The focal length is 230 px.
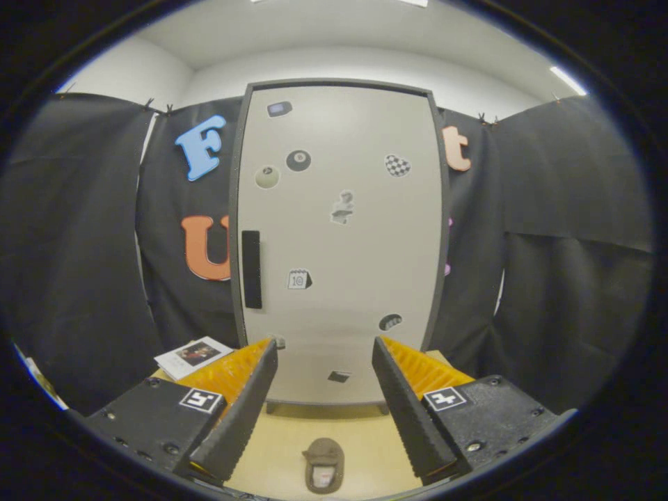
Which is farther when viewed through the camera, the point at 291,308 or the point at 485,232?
the point at 485,232

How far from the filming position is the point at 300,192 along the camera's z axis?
1.164 ft

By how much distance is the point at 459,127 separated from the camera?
94.8 centimetres

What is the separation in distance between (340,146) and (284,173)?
108 mm

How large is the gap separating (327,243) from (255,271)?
130 mm

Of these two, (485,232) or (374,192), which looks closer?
(374,192)

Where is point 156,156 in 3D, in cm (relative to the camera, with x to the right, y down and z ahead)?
(-90.9, -58.0, 81.9)

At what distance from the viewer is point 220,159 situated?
2.832 feet

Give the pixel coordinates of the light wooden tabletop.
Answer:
(284, 438)

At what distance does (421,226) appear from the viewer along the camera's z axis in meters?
0.362

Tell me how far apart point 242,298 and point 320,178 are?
0.275 meters

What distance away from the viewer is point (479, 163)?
0.957m

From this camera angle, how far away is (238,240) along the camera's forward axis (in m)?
0.365

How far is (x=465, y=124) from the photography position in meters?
0.948

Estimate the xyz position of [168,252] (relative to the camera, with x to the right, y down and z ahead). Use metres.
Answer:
(-0.742, 0.000, 0.830)

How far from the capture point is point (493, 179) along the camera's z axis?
38.56 inches

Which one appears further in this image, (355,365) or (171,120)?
(171,120)

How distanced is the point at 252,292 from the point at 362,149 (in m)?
0.335
